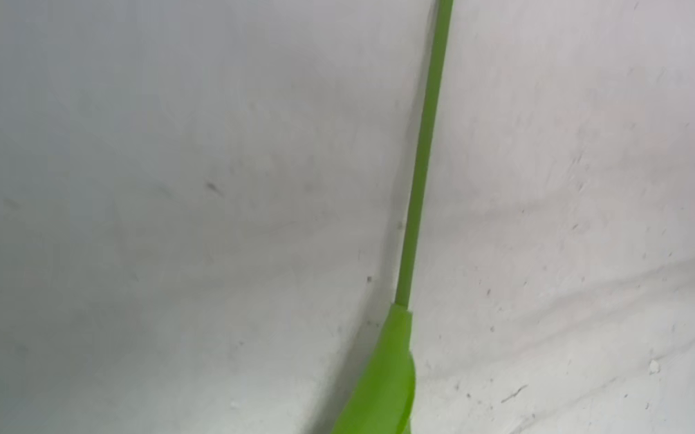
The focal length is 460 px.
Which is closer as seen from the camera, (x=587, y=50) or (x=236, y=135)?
(x=236, y=135)

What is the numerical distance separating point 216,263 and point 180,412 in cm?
3.9

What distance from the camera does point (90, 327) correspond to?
137mm

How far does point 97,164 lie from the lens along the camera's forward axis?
0.136m

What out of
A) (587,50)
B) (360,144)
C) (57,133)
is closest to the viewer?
(57,133)

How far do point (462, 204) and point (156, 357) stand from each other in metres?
0.103

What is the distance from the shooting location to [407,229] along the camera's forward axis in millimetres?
161

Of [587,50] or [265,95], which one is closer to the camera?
[265,95]

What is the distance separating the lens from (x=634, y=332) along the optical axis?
199 millimetres

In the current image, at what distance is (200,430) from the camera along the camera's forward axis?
0.480ft

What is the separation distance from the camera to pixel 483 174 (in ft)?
0.555

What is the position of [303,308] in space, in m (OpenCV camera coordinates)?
(-0.012, 0.027, 0.153)

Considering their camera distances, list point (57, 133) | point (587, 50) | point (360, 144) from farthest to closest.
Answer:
point (587, 50) > point (360, 144) > point (57, 133)

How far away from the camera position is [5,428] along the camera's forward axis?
13.4cm

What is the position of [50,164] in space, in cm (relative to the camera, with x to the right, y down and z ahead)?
(-6.8, -1.2, 13.3)

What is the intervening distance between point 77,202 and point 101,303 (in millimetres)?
24

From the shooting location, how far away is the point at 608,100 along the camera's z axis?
0.618 ft

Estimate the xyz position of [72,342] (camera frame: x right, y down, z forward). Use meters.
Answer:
(-0.065, 0.029, 0.137)

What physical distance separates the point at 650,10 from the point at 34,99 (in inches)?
9.15

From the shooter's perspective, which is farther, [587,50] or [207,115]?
[587,50]

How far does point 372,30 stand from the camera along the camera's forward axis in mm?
155

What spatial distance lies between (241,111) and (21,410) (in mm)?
85

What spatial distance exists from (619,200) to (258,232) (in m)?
0.157
